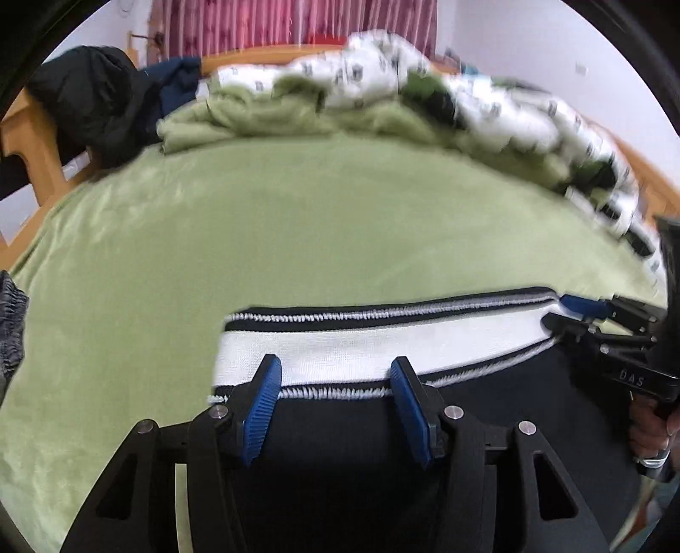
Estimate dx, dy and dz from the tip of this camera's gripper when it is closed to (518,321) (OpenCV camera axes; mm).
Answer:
(118, -18, 8)

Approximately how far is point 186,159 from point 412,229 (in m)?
0.487

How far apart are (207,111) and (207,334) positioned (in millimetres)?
577

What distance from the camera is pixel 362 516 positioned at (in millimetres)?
75

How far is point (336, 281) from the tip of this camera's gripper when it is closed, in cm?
10.2

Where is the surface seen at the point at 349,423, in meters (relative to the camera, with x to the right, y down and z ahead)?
(0.006, 0.054, 0.102)

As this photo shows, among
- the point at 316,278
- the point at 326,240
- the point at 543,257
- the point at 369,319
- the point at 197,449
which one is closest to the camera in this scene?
the point at 197,449

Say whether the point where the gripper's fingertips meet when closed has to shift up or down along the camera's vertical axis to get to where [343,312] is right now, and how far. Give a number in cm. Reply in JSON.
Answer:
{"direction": "up", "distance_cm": 2.6}

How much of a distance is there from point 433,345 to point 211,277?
18.9 centimetres

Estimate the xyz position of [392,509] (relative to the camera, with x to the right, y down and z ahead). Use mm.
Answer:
(23, 85, 77)

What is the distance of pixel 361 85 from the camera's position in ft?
1.457

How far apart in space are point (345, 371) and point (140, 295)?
0.681ft

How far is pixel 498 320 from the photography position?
13.7 cm

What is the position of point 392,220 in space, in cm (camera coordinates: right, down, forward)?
(6.7, -8.7, 29.3)

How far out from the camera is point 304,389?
110mm

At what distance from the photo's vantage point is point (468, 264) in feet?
0.827

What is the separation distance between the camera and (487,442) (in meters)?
0.061

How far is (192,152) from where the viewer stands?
0.467 m

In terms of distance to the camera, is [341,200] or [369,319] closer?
[369,319]

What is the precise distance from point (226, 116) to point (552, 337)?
0.679 metres

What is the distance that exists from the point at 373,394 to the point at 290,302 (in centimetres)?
11.4

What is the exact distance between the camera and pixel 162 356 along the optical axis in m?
0.160

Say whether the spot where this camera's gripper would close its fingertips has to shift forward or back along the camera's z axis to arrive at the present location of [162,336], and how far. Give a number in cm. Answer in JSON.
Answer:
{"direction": "forward", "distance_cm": 4.1}

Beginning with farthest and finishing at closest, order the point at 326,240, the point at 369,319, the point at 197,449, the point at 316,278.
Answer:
the point at 326,240
the point at 316,278
the point at 369,319
the point at 197,449

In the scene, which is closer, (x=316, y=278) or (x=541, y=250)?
(x=316, y=278)

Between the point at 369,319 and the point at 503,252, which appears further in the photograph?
the point at 503,252

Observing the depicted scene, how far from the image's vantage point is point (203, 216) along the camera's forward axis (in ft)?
0.929
